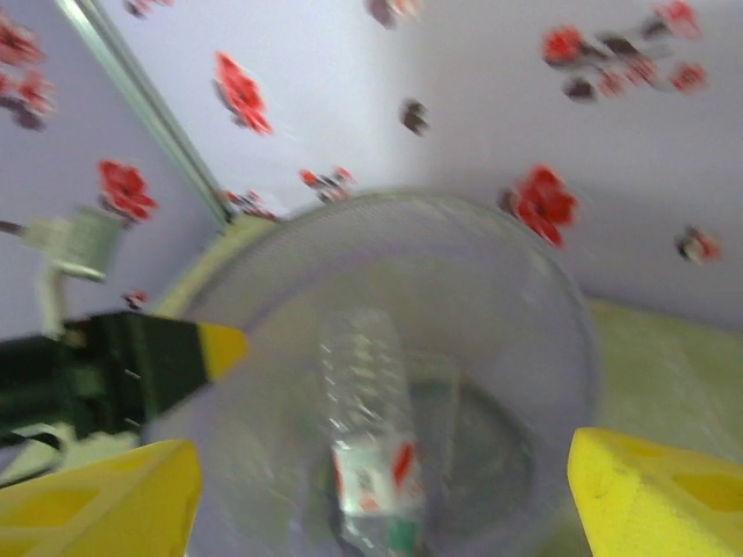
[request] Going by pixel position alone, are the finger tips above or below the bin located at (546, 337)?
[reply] The finger tips appear below the bin located at (546, 337) in the camera image.
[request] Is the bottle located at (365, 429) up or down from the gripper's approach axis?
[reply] In the gripper frame, pointing straight at the bottle located at (365, 429) requires the gripper to move down.
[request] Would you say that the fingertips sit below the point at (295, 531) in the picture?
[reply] Nope.
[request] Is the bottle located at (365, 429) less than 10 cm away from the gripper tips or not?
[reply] Nope.
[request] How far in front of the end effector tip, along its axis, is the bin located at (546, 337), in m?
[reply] Looking down the gripper's axis, the fingertips are behind the bin located at (546, 337) by 0.176 m.
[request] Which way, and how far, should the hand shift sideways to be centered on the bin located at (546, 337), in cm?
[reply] Seen from the wrist camera, the bin located at (546, 337) is offset from the fingertips by 10.7 cm right.
